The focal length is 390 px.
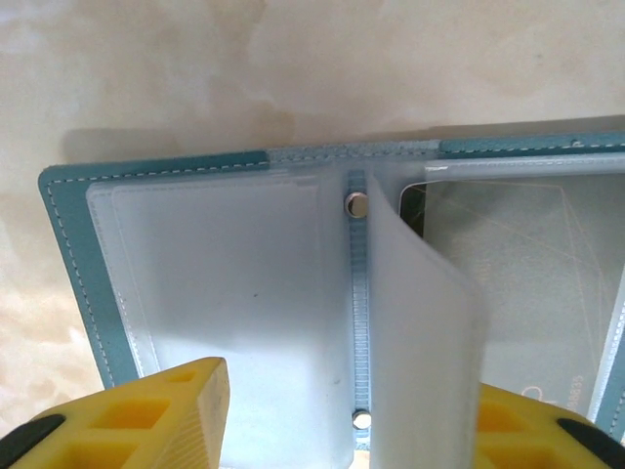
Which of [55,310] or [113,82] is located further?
[55,310]

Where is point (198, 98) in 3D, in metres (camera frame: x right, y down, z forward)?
(-0.027, -0.035, 0.096)

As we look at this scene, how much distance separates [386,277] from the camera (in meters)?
0.09

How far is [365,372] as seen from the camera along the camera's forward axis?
116 mm

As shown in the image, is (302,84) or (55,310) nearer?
(302,84)

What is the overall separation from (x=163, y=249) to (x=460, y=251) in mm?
77

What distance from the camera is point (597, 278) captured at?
9.5 cm

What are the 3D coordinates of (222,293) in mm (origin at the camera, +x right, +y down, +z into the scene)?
(-23, 15, 105)

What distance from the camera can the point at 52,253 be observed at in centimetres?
11.9

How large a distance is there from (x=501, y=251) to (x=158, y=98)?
0.311ft

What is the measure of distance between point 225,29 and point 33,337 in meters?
0.12

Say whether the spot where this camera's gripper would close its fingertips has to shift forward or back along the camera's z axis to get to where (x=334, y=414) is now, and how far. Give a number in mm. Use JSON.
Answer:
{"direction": "forward", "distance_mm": 24}

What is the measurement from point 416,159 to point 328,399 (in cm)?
7.4

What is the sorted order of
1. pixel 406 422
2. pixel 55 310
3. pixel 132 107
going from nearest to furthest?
pixel 406 422, pixel 132 107, pixel 55 310

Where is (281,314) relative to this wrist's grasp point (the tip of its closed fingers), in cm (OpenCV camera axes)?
(-0.7, -1.3, 1.1)

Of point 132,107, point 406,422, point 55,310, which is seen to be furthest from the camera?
point 55,310

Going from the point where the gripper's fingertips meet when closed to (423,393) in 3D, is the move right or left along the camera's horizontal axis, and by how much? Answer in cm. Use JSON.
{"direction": "right", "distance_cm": 2.0}

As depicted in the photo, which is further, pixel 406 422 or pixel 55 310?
pixel 55 310

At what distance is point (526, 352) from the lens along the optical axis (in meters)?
0.10

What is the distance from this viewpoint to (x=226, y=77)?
9.4 centimetres

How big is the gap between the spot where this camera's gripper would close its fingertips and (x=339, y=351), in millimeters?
19

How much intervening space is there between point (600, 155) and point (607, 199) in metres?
0.01

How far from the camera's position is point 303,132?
0.10 metres

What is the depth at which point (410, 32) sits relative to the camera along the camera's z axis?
0.09 metres

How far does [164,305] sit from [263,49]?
0.07 meters

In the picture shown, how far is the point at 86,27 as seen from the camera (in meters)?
0.09

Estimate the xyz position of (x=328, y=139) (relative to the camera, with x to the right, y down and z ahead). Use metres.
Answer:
(0.006, -0.025, 0.097)
